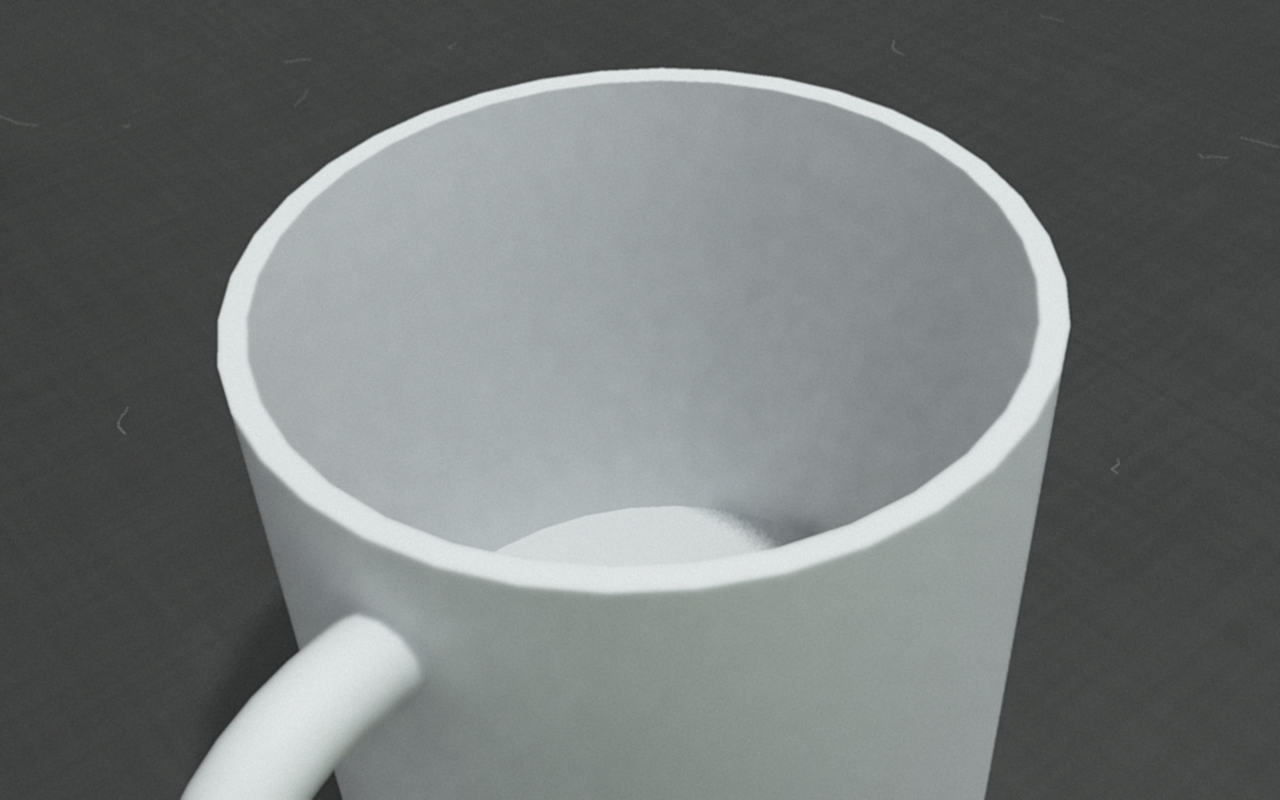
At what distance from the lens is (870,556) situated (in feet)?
0.456

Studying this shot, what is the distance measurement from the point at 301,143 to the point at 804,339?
0.169m

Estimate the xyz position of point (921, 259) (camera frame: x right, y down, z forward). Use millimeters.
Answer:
(36, -18, 197)

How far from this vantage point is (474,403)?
0.226 m

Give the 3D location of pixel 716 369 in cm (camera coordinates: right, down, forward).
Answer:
(1.1, -0.5, 23.2)

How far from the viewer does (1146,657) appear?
0.230 metres

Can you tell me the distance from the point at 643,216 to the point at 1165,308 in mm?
125

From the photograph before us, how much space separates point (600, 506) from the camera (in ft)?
0.823

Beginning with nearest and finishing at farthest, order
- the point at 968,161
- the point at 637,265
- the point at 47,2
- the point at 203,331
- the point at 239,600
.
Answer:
the point at 968,161
the point at 637,265
the point at 239,600
the point at 203,331
the point at 47,2

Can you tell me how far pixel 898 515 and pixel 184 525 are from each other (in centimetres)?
15.6

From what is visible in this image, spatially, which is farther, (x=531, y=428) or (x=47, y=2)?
(x=47, y=2)

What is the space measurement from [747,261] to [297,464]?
8.7cm

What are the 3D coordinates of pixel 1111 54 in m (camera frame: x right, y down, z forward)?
(0.111, -0.081, 0.364)

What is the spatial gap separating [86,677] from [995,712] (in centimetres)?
13.6

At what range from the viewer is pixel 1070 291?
0.975 ft

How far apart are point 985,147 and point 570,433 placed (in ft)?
0.469

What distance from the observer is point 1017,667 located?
23.0cm

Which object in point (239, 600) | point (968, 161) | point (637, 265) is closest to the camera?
point (968, 161)

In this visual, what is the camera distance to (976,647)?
165 mm

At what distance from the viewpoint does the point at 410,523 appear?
0.743ft

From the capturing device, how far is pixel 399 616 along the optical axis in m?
0.147

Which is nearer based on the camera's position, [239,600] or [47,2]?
[239,600]
